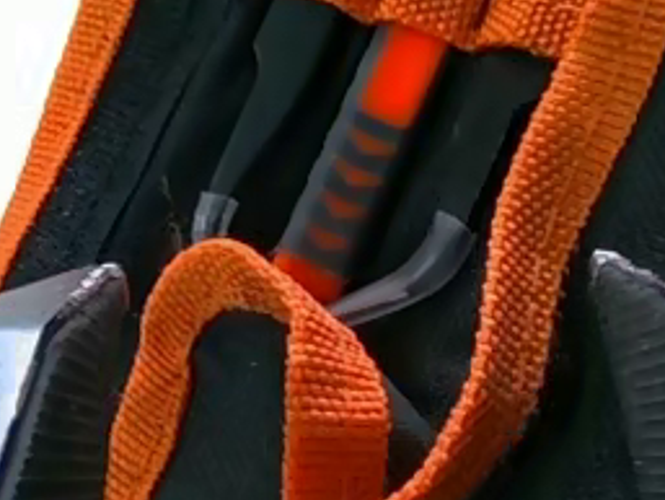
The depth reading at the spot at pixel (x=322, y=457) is 10.0 cm.
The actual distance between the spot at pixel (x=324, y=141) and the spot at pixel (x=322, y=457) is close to 3.8 cm.
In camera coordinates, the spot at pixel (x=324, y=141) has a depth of 11.8 cm.
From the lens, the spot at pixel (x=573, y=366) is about 9.6 cm away.
